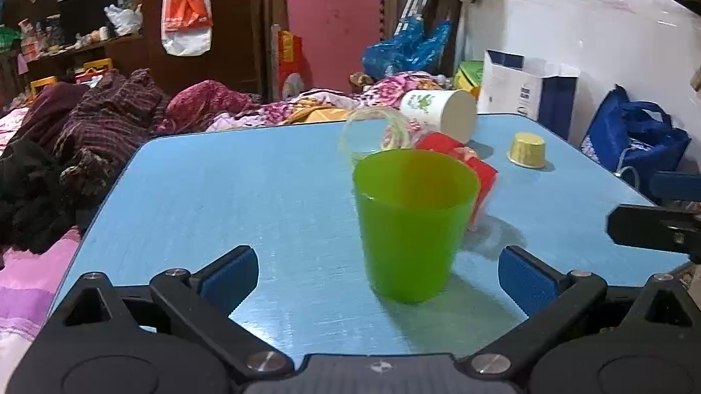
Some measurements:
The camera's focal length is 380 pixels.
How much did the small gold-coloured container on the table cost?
Can't tell from the photo.
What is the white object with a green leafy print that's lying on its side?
A paper cup.
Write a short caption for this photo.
A robotic gripper reaches toward items on a light blue table in a cluttered room.
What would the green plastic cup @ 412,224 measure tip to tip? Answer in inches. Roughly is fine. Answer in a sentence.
I'd put the green plastic cup @ 412,224 at 4 inches.
